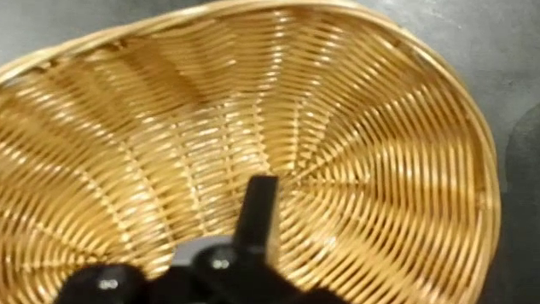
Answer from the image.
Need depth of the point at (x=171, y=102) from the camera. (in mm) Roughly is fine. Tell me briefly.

It's about 266 mm away.

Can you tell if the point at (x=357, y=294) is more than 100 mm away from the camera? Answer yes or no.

Yes

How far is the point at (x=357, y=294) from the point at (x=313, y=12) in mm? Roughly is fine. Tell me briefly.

120 mm

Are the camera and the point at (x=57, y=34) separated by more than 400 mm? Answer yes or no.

No

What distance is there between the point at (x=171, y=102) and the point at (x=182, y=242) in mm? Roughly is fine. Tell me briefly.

approx 60 mm

